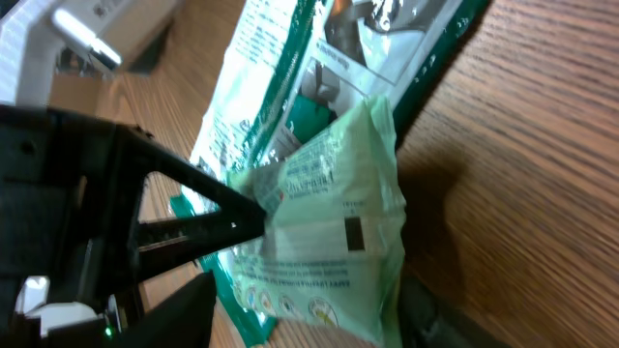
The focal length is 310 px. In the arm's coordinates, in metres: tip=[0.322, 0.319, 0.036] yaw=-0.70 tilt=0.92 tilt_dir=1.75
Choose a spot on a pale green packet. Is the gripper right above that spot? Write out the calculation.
Pale green packet: at (314, 274)
Where the gripper would land: (339, 279)
Error right in the picture ≈ -0.012 m
Error up in the picture ≈ 0.000 m
Picture right, in the arm's axes = (cos(yaw), sin(yaw)) = (cos(-0.70), sin(-0.70)) = (0.765, -0.644)
Picture up, in the arm's axes = (-sin(yaw), cos(yaw)) = (0.644, 0.765)
Move = error right × picture right + error up × picture up = -0.012 × (0.765, -0.644) + 0.000 × (0.644, 0.765) = (-0.009, 0.008) m
Goal = tip + move = (0.322, 0.319) + (-0.009, 0.008) = (0.313, 0.327) m
Distance to move = √((-0.009)² + 0.008²) = 0.012 m
Lined up (within 0.02 m)? 0.012 < 0.02, so yes
